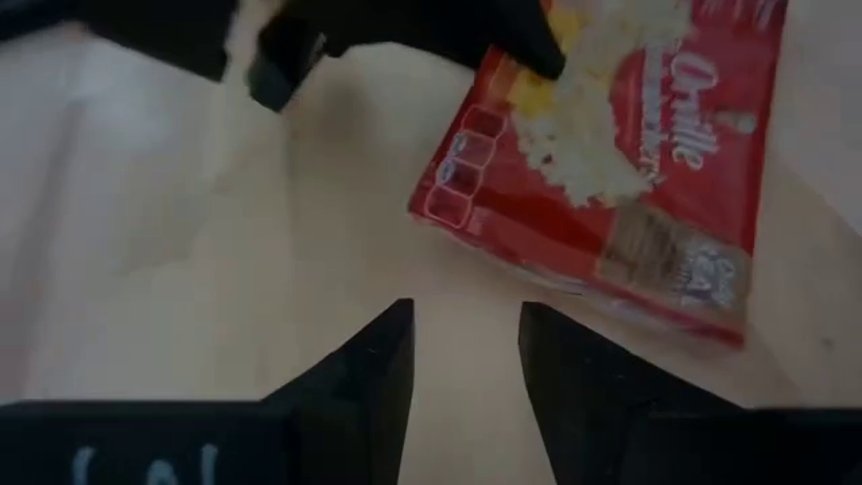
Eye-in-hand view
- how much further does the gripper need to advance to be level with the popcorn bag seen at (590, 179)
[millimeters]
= 40
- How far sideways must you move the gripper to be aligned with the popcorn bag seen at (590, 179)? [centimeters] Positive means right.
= 3.9
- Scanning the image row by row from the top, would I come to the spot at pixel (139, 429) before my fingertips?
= no
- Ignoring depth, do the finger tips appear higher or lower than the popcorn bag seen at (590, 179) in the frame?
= lower
